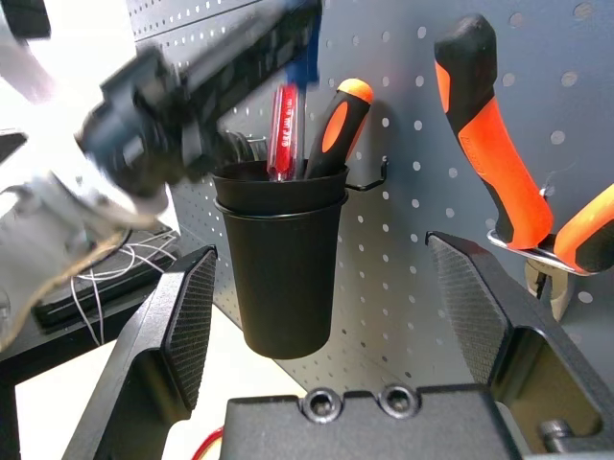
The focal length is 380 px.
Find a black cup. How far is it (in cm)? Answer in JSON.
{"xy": [282, 224], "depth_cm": 20.9}
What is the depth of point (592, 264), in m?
0.127
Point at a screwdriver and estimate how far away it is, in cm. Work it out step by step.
Pixel: (336, 141)
Opposite edges: (322, 124), (357, 139)
Apparent span = √((357 - 322)² + (139 - 124)²) = 38 px
Actual span ≈ 2.2 cm
Depth = focal length × actual span / apparent span = 380 × 2.2 / 38 = 22.0 cm
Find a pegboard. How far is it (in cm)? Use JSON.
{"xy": [393, 334], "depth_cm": 28.5}
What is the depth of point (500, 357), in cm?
7.9
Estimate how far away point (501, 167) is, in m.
0.130
